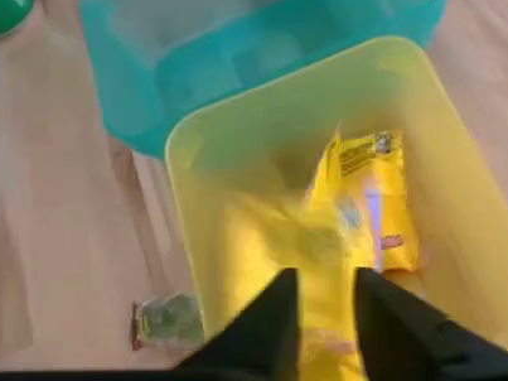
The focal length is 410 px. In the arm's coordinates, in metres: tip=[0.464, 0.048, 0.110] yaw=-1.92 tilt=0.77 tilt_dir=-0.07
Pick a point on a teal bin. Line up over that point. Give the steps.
Teal bin: at (190, 44)
Spot straight below the gripper: (368, 328)
Offset right in the image ≈ -0.115 m
Offset up in the image ≈ 0.202 m
Image right, in the arm's axes = (cos(yaw), sin(yaw)) = (cos(-1.92), sin(-1.92)) = (-0.342, -0.940)
Image up, in the arm's axes = (-sin(yaw), cos(yaw)) = (0.940, -0.342)
Move = offset right × image right + offset up × image up = -0.115 × (-0.342, -0.940) + 0.202 × (0.940, -0.342) = (0.229, 0.039) m
Target = tip + move = (0.464, 0.048) + (0.229, 0.039) = (0.693, 0.087) m
Distance to move = √(0.229² + 0.039²) = 0.232 m
Lined up before the move (within 0.02 m)? 0.232 ≥ 0.02, so no
